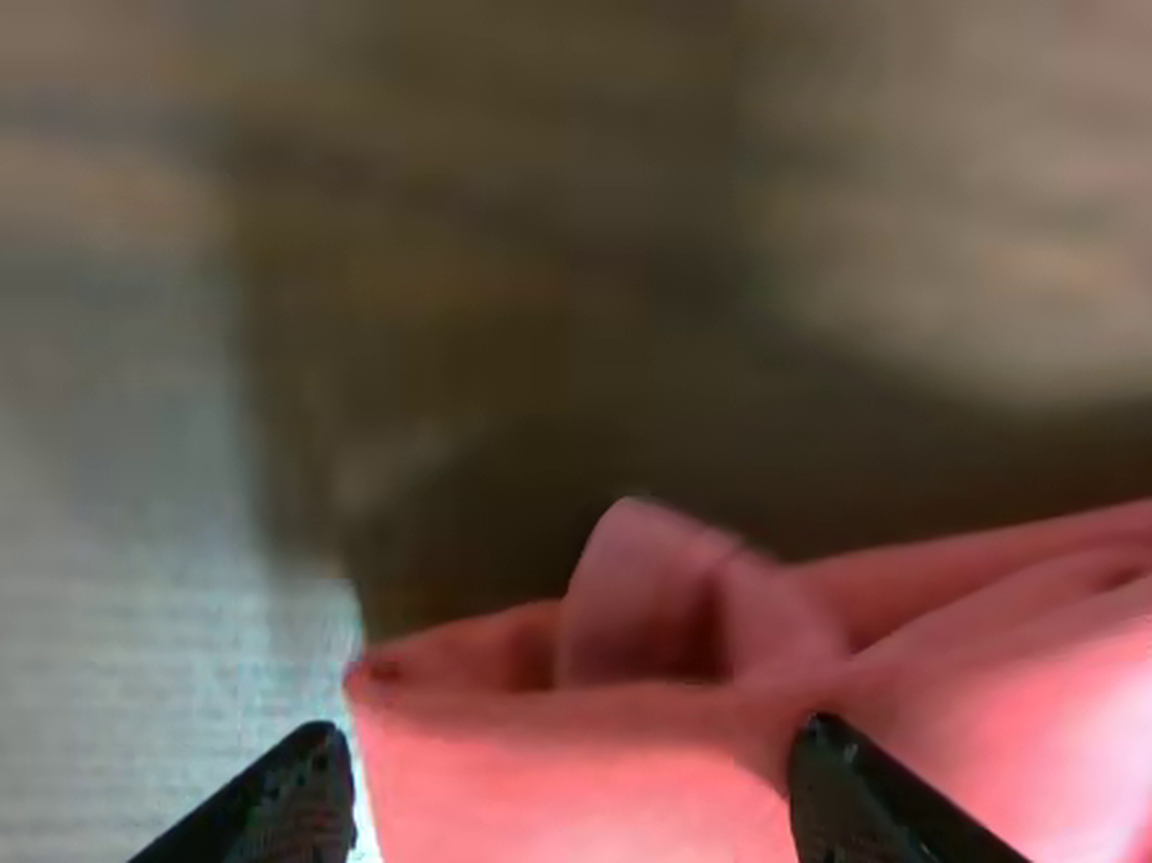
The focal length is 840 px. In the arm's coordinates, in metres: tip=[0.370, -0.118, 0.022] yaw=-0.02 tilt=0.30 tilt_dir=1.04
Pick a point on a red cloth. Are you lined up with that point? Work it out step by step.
Red cloth: pixel (1117, 667)
Going straight down, the gripper lands at: (556, 724)
Gap right in the image ≈ 0.078 m
Gap up in the image ≈ 0.004 m
Image right, in the arm's axes = (cos(yaw), sin(yaw)) = (cos(-0.02), sin(-0.02)) = (1.000, -0.020)
Image up, in the arm's axes = (-sin(yaw), cos(yaw)) = (0.020, 1.000)
Move = gap right · image right + gap up · image up = 0.078 · (1.000, -0.020) + 0.004 · (0.020, 1.000) = (0.078, 0.002) m
Goal = tip + move = (0.370, -0.118) + (0.078, 0.002) = (0.448, -0.116) m
Distance to move = √(0.078² + 0.002²) = 0.078 m
Lined up (within 0.02 m)? 0.078 ≥ 0.02, so no
